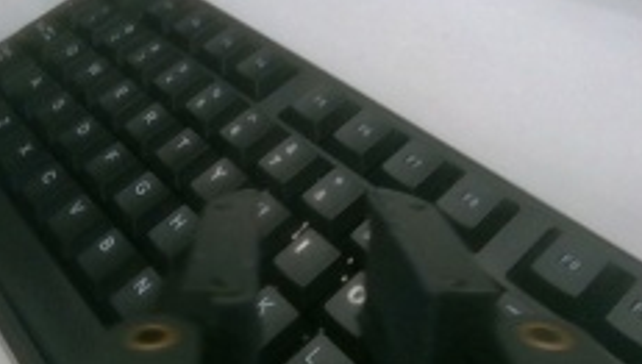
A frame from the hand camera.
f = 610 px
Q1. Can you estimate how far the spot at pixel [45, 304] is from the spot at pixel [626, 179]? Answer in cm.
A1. 17.2 cm.

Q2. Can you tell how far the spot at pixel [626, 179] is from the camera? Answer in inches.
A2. 7.4 in.

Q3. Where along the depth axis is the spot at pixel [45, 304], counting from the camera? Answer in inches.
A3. 6.2 in.

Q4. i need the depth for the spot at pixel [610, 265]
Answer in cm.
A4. 14.6 cm.

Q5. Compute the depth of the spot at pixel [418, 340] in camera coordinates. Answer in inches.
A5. 3.1 in.

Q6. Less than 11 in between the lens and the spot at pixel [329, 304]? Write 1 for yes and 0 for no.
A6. 1

